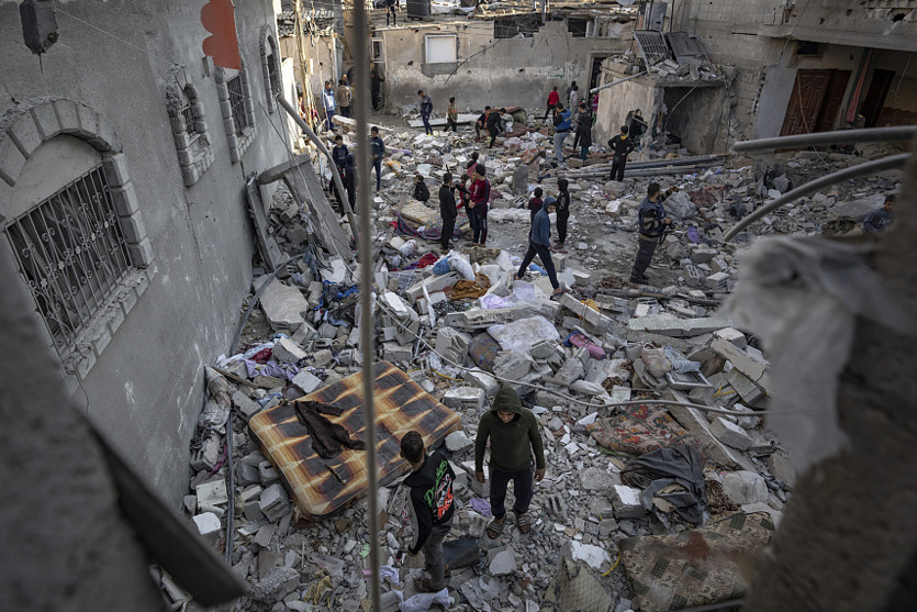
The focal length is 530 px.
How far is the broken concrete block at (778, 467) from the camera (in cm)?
492.6
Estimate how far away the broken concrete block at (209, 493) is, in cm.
461.3
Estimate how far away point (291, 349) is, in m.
6.23
